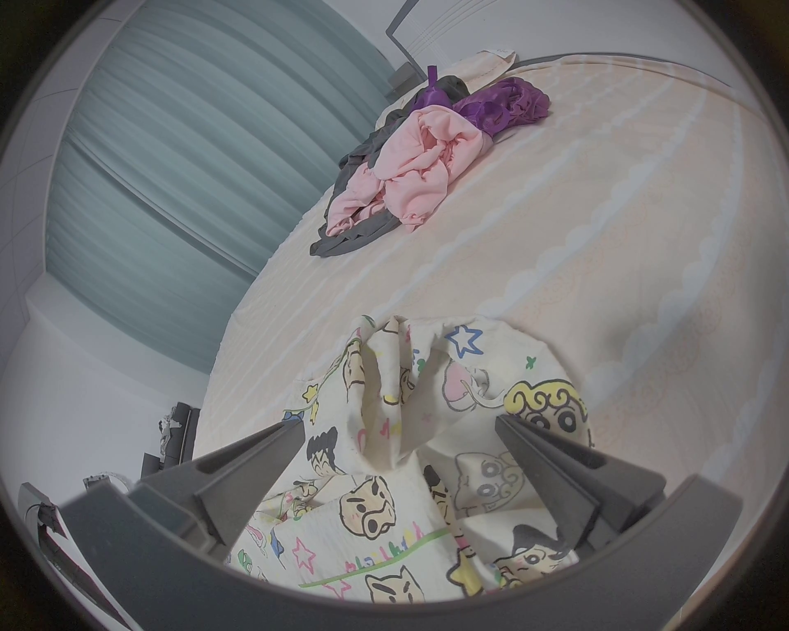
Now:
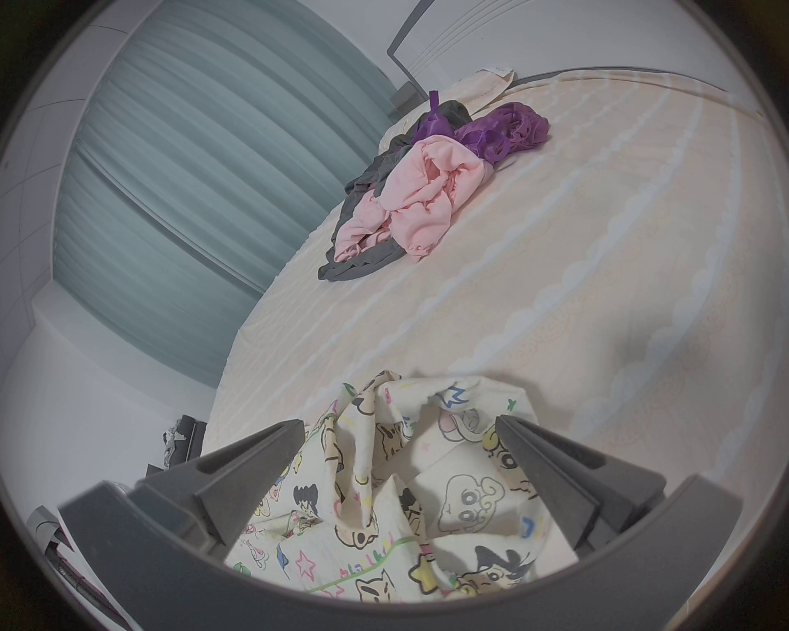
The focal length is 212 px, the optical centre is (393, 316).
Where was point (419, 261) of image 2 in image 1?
[414, 230]
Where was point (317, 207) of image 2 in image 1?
[312, 188]
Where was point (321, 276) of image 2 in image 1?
[313, 252]
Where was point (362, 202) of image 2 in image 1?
[356, 174]
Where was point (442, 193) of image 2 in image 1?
[439, 162]
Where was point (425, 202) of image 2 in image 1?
[420, 170]
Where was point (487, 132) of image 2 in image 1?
[486, 103]
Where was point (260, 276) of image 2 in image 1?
[254, 259]
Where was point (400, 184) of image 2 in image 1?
[395, 153]
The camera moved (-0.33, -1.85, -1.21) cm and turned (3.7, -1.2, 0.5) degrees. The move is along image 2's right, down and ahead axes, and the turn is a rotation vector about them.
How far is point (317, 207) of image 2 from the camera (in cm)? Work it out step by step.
Same point in image 1: (312, 188)
Lens distortion: too large to triangulate
Depth ≈ 131.6 cm
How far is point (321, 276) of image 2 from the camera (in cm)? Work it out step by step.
Same point in image 1: (313, 252)
Lens distortion: small
With the camera's turn undone = (313, 252) rotated by (-3.7, 1.2, -0.5) degrees = (319, 268)
Shift in y = 268 - 276 = -8 px, too small to triangulate
Depth ≈ 45.2 cm
